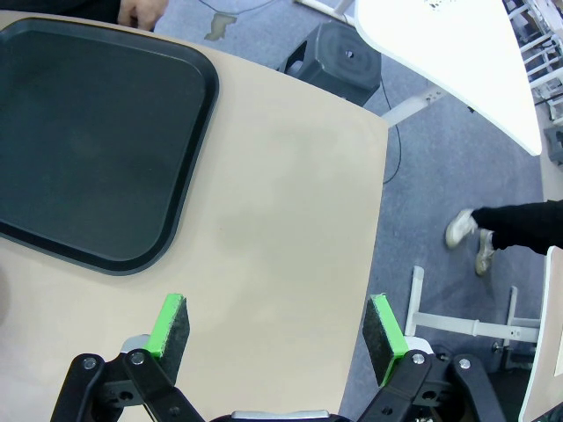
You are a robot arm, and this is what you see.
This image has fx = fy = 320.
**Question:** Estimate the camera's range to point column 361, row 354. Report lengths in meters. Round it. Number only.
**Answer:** 1.27

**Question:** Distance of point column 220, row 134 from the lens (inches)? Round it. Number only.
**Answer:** 14

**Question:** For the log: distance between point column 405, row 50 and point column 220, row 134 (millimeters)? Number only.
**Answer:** 370

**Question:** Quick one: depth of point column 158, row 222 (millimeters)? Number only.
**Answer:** 307

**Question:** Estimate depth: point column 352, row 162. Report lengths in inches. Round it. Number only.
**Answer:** 16

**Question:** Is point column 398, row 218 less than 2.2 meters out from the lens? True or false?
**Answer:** True.

